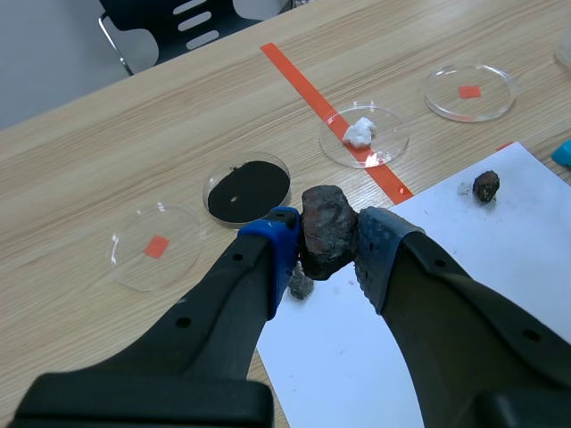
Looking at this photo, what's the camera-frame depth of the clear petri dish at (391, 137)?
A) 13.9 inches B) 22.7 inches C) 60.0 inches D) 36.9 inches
A
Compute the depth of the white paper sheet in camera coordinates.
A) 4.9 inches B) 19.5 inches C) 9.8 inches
C
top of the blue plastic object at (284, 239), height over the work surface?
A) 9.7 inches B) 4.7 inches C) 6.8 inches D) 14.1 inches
C
